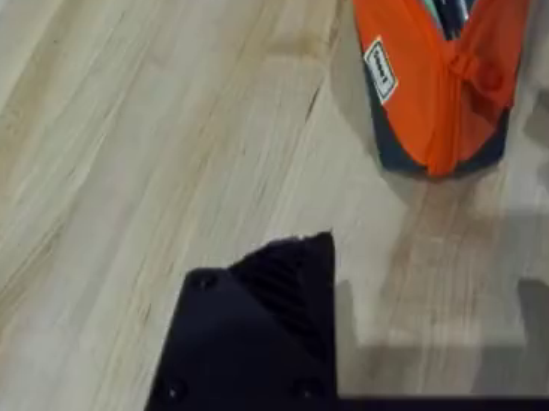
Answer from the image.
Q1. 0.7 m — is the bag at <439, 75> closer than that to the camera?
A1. yes

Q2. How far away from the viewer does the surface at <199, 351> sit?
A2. About 0.128 m from the camera.

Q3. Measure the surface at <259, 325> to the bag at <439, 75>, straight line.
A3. Roughly 0.189 m in a straight line.

